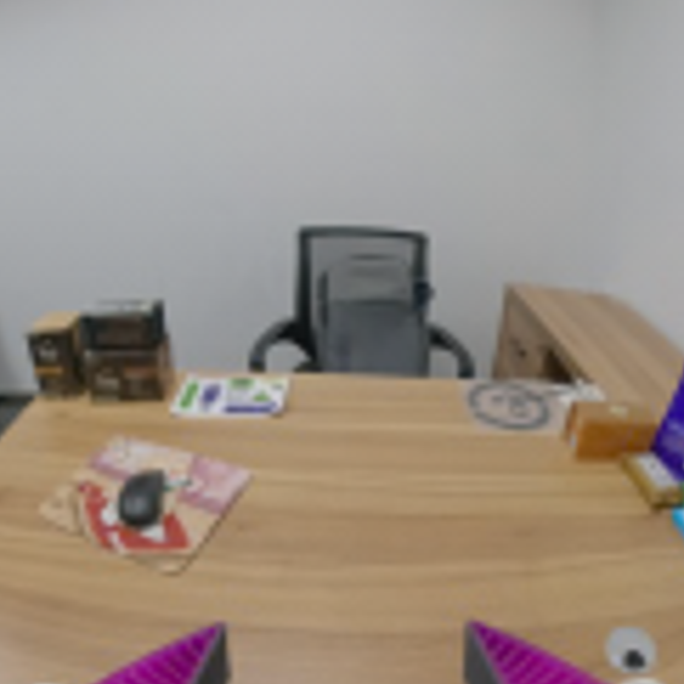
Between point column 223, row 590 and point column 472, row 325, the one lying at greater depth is point column 472, row 325.
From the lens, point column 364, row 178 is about 1.9m away.
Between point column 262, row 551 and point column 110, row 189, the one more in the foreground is point column 262, row 551.
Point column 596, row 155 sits 1.8m from the camera.
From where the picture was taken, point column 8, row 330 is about 2.1m away.
